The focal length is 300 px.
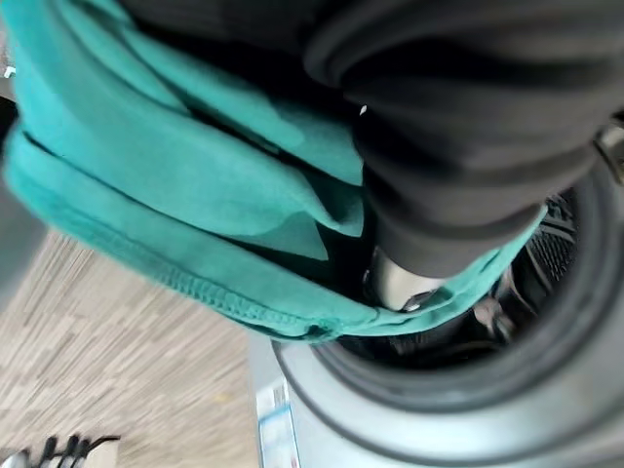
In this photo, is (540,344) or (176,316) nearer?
(540,344)

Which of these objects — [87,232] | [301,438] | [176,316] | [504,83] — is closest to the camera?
[504,83]

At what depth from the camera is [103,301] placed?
3.071 feet

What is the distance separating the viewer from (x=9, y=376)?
1132 millimetres

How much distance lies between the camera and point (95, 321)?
3.284 ft

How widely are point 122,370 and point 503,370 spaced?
150.2 centimetres

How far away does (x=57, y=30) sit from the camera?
98 millimetres

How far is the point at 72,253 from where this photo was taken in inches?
30.37

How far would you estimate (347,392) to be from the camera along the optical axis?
324 mm

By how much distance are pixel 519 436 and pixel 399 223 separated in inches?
9.61

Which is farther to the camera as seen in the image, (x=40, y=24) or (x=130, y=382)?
(x=130, y=382)

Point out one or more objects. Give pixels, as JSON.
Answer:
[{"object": "cloth", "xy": [185, 186]}]

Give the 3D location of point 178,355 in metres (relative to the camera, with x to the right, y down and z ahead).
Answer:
(-0.601, 0.444, 1.308)

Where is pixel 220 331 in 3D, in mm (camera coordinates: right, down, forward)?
(-399, 322, 1237)

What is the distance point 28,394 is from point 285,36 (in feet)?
6.002

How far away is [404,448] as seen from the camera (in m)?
0.272

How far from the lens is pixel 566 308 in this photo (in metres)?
0.237

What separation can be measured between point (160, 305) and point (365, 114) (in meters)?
1.106
